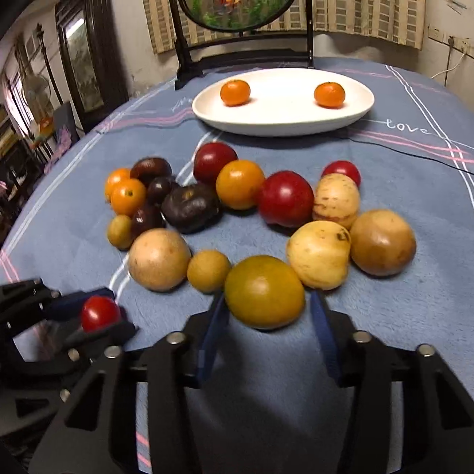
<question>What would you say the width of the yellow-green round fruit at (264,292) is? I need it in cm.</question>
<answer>3.7 centimetres</answer>
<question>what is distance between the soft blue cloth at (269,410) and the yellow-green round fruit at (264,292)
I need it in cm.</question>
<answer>6.4 centimetres</answer>
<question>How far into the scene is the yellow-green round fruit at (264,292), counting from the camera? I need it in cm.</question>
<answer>10.0 centimetres</answer>
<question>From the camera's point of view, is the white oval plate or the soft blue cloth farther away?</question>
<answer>the white oval plate</answer>
